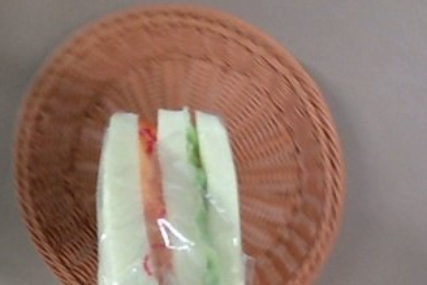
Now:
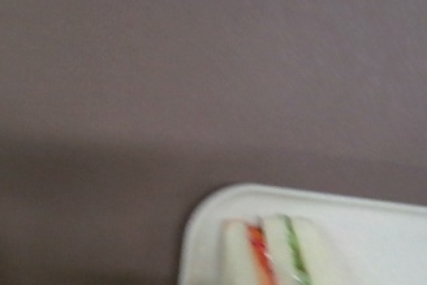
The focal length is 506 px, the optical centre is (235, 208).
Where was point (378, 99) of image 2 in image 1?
out of view
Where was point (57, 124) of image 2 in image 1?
out of view
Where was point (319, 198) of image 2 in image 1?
out of view
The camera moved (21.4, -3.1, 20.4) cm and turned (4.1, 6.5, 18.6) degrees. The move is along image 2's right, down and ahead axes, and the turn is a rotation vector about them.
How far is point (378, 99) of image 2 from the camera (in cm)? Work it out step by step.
Match in image 1: out of view, so can't triangulate
Depth ≈ 26.7 cm
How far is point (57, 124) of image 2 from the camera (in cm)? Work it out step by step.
Match in image 1: out of view, so can't triangulate
Depth ≈ 26.4 cm
